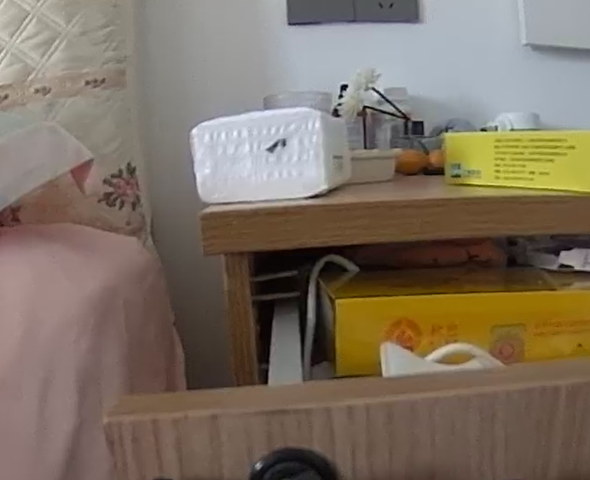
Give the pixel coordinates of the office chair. No office chair in view, so I can't say.
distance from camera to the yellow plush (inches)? The camera can't see the yellow plush from here.
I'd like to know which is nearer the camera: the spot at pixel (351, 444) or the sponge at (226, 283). I'd need a view that shows the sponge, and this one doesn't.
Point to a smaller yellow box, then give the depth in inches. (547, 160), 15.4 inches
how far away is the big yellow box at (513, 319) from the camera in this shot
Use inches. roughly 14.4 inches
The spot at pixel (32, 184) and the spot at pixel (478, 143): distance (inches)? roughly 13.1 inches
